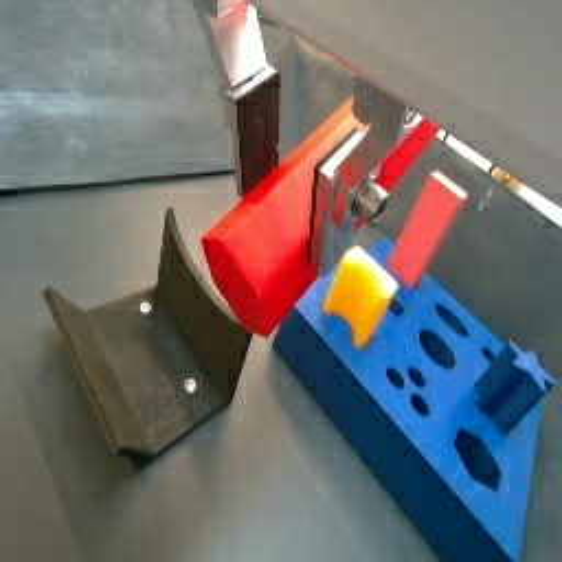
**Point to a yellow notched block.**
(356, 293)

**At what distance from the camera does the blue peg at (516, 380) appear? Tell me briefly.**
Depth: 304 millimeters.

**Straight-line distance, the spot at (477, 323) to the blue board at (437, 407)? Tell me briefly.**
168 millimeters

